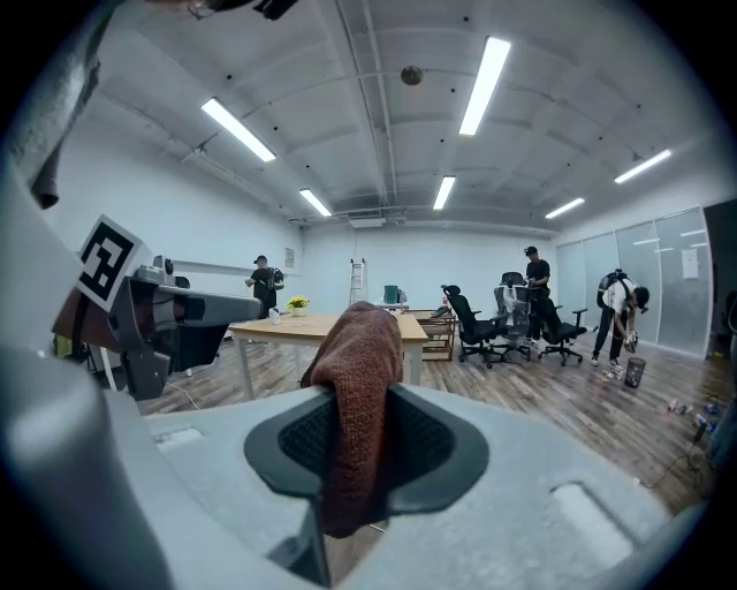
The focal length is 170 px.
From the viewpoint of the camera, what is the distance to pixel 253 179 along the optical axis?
2.737 metres

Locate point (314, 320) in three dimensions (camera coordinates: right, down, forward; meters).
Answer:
(-0.415, 0.186, 1.261)

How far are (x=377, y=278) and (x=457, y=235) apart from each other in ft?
8.607

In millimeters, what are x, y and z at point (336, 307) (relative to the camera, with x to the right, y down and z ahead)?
(-1001, 328, 5101)

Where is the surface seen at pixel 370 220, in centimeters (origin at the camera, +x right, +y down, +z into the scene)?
(-1.1, -200.0, 441.2)

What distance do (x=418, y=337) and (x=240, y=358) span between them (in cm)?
112.4

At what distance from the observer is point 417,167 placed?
3.217 meters

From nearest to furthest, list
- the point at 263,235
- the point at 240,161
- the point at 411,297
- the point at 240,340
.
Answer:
the point at 240,340 → the point at 240,161 → the point at 263,235 → the point at 411,297

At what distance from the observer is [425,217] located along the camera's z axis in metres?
4.325

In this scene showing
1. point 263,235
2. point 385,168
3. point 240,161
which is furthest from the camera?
point 263,235

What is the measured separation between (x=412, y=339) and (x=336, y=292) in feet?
14.775

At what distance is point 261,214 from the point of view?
3.592 metres

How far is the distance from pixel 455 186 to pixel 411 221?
1485 millimetres

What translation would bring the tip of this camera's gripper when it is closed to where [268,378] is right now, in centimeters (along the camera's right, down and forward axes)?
(-113.7, 87.5, 158.8)

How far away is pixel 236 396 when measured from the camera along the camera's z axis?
4.190 ft

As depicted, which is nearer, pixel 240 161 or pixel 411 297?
pixel 240 161

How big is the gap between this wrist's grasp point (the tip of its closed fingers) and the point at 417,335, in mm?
759

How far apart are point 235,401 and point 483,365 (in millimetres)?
2775

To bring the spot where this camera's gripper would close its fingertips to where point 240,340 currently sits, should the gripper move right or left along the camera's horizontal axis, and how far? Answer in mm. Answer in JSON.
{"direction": "left", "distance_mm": 848}

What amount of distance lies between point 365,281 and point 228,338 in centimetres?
363.4

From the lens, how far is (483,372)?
1.758 m

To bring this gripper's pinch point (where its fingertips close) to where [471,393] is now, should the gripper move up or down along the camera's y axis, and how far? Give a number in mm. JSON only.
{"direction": "down", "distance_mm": 871}

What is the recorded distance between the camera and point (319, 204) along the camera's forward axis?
10.864 ft

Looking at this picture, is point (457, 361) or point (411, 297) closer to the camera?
point (457, 361)

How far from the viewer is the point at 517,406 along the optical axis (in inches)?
41.95

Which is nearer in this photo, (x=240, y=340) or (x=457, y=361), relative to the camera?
(x=240, y=340)

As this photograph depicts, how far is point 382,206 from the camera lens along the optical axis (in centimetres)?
418.4
